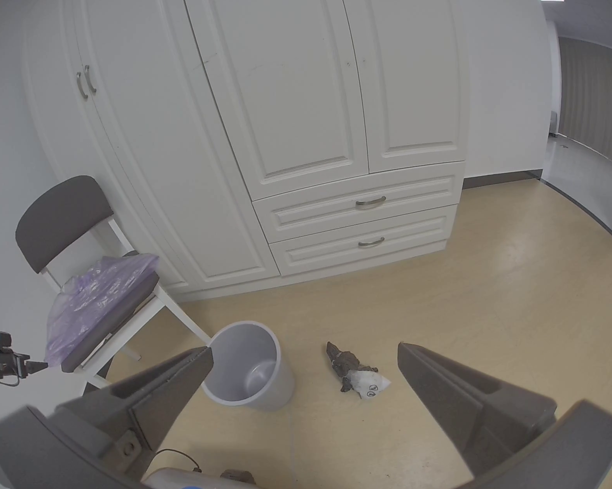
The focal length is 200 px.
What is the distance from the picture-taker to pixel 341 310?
0.762 metres

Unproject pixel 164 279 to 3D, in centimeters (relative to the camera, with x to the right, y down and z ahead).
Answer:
(-67.9, 16.6, 83.4)

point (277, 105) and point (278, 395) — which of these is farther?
point (277, 105)

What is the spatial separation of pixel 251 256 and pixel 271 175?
0.341m

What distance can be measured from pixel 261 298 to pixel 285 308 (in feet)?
0.459

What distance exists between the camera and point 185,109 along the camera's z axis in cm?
44.9

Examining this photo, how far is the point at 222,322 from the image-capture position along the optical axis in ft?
2.705

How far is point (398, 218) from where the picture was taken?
735mm

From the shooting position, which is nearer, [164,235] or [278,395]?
[278,395]

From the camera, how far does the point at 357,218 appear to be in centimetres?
72.1

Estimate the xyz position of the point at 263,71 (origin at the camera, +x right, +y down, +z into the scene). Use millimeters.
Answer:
(-107, -451, 420)

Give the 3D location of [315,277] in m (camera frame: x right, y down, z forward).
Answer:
(0.044, 0.148, 0.902)

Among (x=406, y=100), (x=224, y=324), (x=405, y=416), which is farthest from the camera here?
(x=224, y=324)

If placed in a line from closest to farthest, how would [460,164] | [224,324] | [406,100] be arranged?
[406,100] < [460,164] < [224,324]

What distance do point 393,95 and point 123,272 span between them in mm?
884

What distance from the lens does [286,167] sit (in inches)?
23.23

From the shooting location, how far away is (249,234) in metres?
0.727

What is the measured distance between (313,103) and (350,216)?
389 mm

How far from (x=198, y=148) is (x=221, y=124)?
102 mm

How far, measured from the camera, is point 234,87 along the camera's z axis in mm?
436

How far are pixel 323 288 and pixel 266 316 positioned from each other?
0.277 meters

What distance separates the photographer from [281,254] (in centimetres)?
79.8
